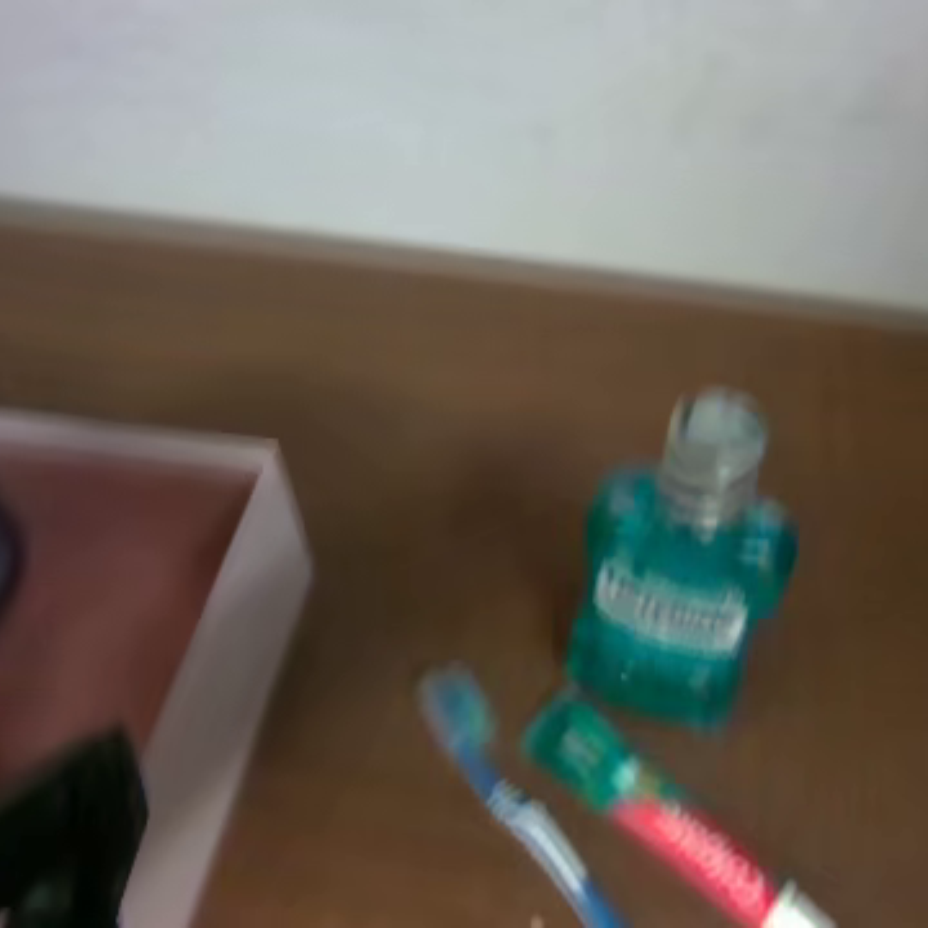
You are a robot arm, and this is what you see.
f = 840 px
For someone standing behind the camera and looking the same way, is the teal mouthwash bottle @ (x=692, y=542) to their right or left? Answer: right
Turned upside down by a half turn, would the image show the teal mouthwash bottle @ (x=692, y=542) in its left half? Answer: yes
